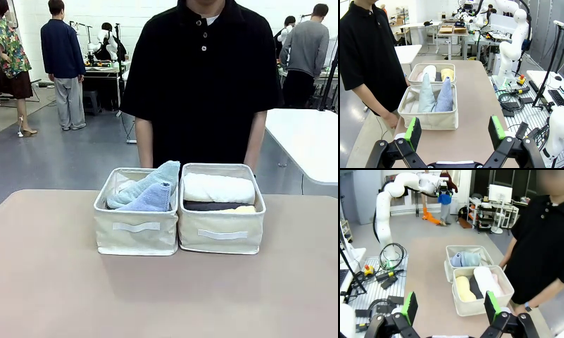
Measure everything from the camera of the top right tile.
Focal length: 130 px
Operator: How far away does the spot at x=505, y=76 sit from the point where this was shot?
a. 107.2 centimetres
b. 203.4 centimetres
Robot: a
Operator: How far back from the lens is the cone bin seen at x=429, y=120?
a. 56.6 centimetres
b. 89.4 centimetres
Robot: a
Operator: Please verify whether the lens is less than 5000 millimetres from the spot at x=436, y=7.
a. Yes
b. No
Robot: a
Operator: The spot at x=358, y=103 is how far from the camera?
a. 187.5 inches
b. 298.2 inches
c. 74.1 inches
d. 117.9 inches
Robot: c
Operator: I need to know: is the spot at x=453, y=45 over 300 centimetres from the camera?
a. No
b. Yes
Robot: b
